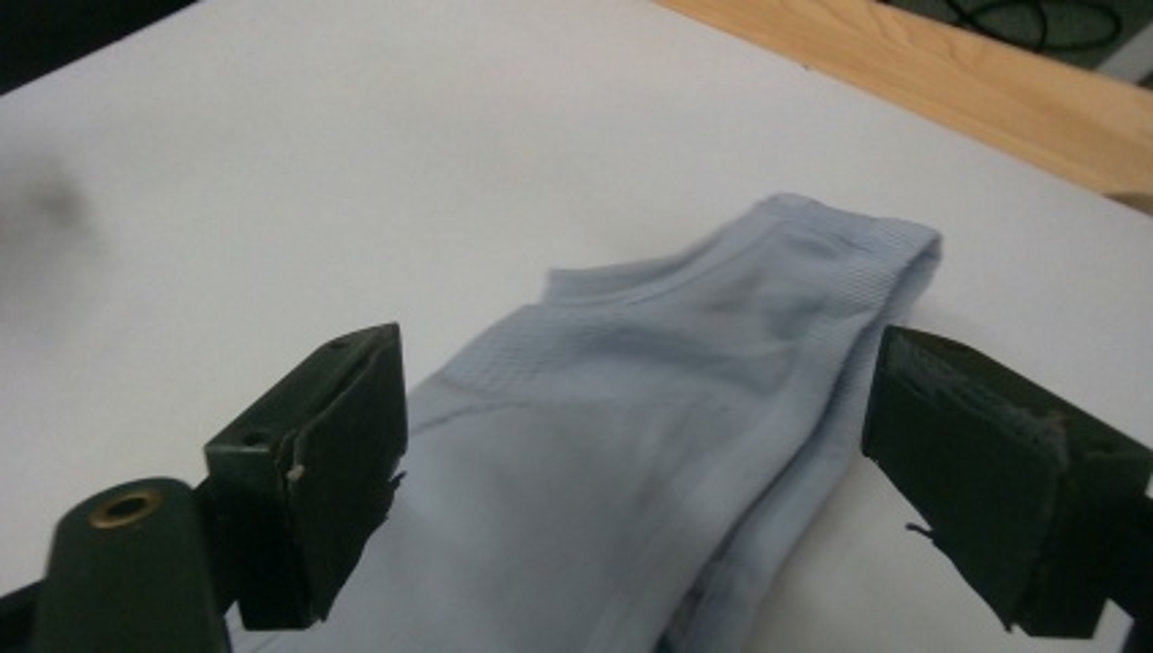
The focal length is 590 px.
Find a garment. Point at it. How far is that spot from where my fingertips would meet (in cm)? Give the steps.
Where the fingertips would meet: at (622, 360), depth ≈ 11.2 cm
Garment: at (637, 423), depth ≈ 18.8 cm
Ahead = object depth − fingertip depth = 18.8 − 11.2 = 7.6 cm
Right of the fingertips ≈ 1.1 cm
Down from the fingertips ≈ 2.4 cm
Straight-line distance = √(ahead² + right² + down²) = √(7.6² + 1.1² + 2.4²) = 8.0 cm
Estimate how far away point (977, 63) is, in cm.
30.1
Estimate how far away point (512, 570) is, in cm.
16.7
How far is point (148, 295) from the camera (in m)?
0.27
